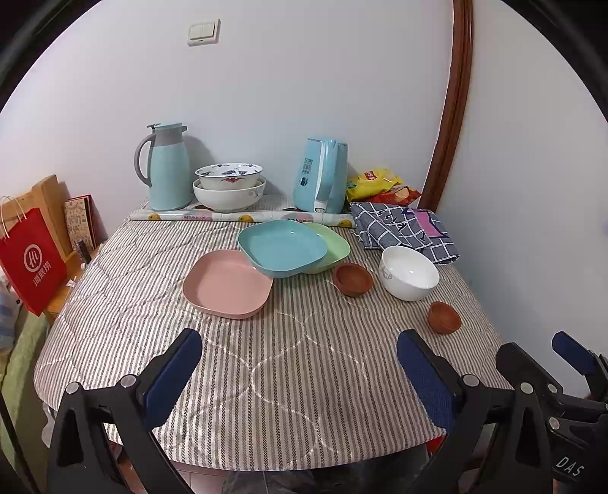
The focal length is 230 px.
| camera-to-surface at (336, 66) distance | 482 millimetres |
| the surface at (439, 167) observed depth | 663 millimetres |
| Distance (the surface at (152, 344), the surface at (201, 215)) | 345 millimetres |
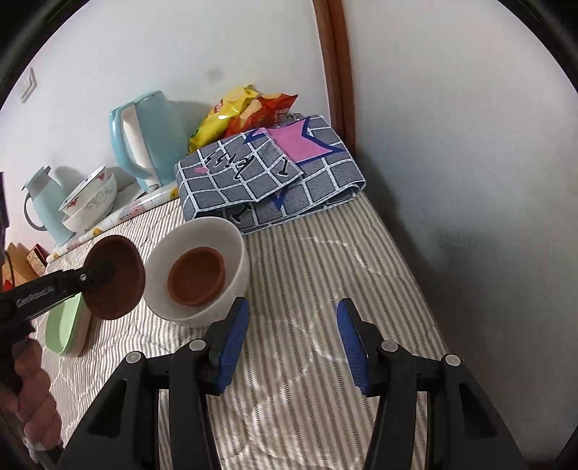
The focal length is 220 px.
| camera-to-surface at (233, 90) distance | 368 millimetres |
| the surface at (342, 413) observed depth | 149 millimetres |
| Distance (the surface at (342, 413), the surface at (458, 316)) | 276 millimetres |
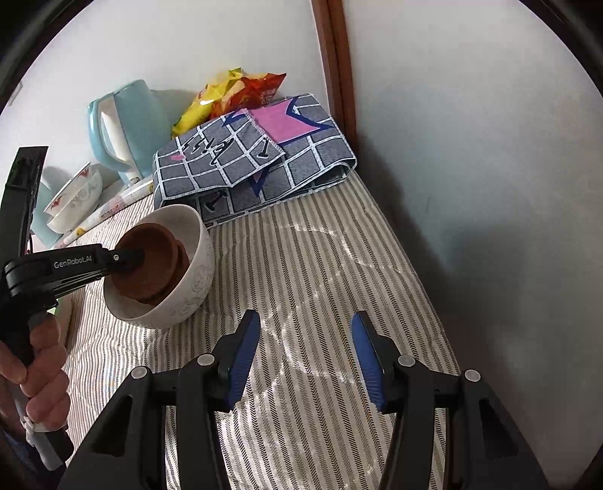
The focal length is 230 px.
| camera-to-surface at (493, 157) distance | 160 millimetres |
| the surface at (302, 74) observed depth | 404 millimetres |
| Distance (the surface at (493, 157), the surface at (386, 98)) | 230 millimetres |
